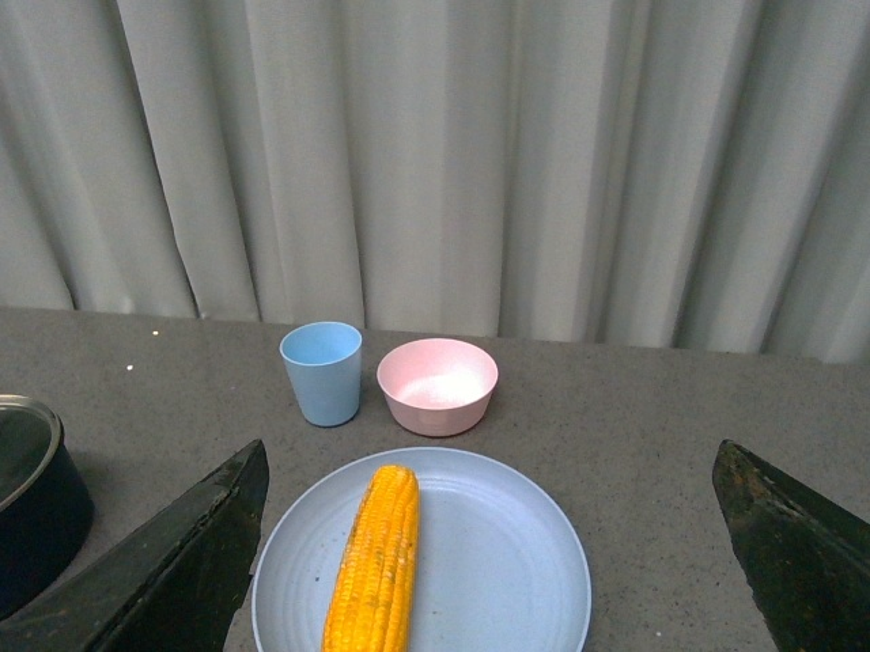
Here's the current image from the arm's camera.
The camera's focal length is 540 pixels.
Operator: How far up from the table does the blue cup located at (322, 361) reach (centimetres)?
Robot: 8.5 centimeters
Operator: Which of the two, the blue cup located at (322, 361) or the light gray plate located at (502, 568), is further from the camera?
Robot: The blue cup
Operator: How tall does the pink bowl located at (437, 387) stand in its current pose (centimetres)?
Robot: 4.2 centimeters
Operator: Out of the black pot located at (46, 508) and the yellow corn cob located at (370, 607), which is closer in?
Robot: The yellow corn cob
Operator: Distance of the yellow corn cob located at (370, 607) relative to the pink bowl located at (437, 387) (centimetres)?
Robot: 28.7 centimeters
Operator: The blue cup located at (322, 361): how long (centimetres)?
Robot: 10.1 centimeters
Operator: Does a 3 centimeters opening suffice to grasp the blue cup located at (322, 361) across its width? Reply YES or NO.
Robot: NO
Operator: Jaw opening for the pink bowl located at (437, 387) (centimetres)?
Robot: 11.3 centimeters
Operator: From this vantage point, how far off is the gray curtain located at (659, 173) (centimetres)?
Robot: 58.2 centimeters
